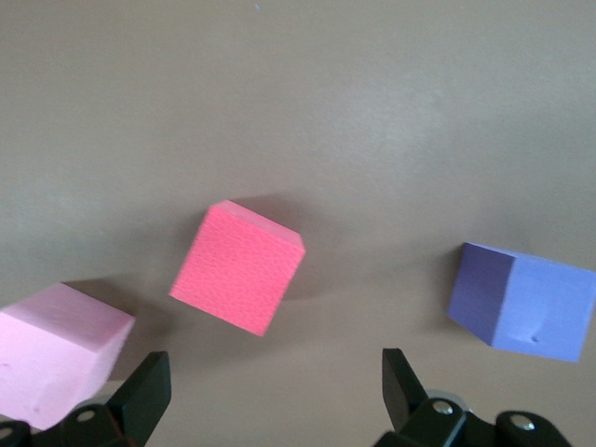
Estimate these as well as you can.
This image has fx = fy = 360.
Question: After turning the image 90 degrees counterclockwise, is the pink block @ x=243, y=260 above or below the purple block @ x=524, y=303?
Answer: Below

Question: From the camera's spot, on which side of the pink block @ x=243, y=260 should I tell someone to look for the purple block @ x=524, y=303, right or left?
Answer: Right

